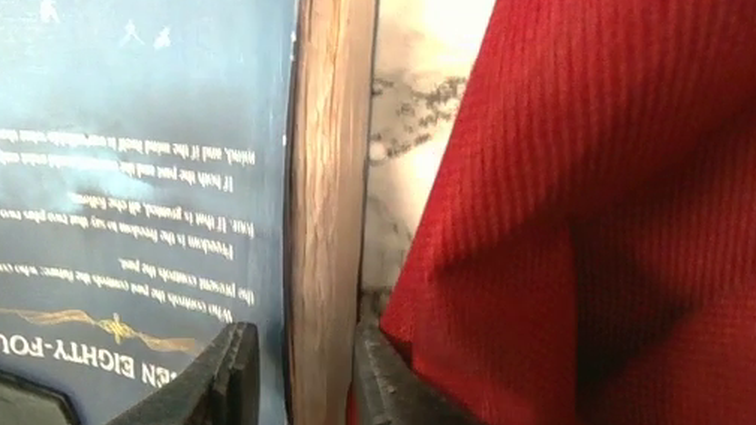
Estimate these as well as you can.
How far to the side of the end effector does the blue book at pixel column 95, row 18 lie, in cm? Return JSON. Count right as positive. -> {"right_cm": -5.5}
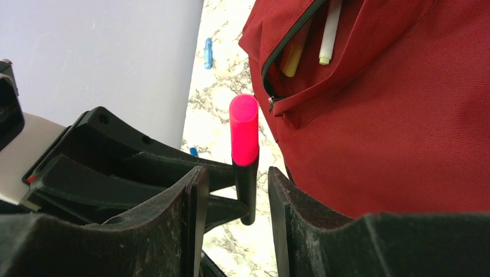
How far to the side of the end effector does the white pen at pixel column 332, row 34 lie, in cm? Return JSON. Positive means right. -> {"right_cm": 9.6}
